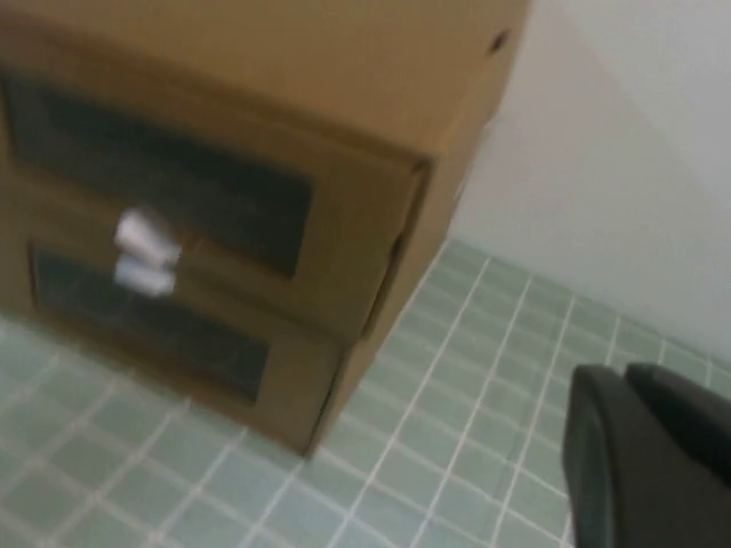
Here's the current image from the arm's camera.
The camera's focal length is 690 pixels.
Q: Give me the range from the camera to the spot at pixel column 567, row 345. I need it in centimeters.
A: 67.6
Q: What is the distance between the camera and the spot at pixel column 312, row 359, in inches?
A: 17.2
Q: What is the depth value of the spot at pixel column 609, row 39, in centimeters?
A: 58.0
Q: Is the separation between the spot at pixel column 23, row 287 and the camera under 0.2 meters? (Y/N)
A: N
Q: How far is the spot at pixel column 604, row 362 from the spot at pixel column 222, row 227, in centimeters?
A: 42.6
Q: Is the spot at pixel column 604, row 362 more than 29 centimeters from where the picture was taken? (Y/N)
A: Y
